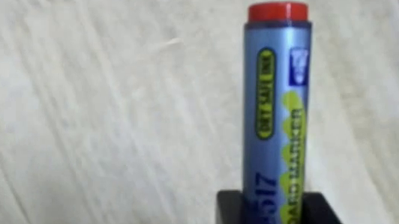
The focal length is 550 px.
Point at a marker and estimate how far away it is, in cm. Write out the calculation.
Pixel: (276, 110)
Edges: (243, 156), (305, 157)
Size in the image = √((305 − 243)² + (157 − 156)²) = 62 px
Real size ≈ 1.7 cm
Depth = focal length × real size ÷ size in the image = 550 × 1.7 ÷ 62 = 15.1 cm
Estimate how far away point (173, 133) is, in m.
0.394
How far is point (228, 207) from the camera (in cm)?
15.4
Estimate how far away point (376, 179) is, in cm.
43.5
